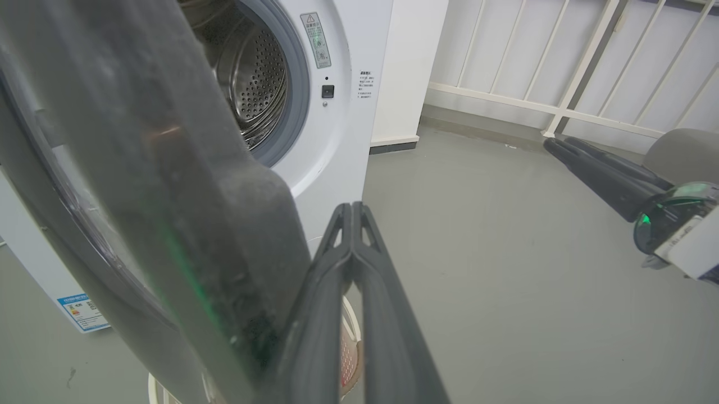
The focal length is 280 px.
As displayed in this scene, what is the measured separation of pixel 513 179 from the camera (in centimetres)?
131.6

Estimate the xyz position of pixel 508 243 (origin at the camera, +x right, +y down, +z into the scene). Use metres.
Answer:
(0.519, 0.169, 0.938)

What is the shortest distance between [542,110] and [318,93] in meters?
1.75

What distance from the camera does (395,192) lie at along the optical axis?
3.665 ft

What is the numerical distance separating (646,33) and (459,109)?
3.308ft

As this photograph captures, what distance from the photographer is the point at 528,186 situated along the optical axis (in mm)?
1278

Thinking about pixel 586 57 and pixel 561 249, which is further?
pixel 586 57

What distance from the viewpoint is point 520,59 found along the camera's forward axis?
158.6 centimetres

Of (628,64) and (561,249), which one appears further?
(628,64)

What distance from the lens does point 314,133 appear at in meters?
0.53

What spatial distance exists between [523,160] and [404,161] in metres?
0.71

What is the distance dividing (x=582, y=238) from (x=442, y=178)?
1.860ft

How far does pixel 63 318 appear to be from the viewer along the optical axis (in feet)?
1.85

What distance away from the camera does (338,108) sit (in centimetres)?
51.2

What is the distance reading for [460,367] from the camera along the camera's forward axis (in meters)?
0.59

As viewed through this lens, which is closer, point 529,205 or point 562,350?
point 562,350

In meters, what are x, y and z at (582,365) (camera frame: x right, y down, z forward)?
(0.534, 0.404, 0.622)
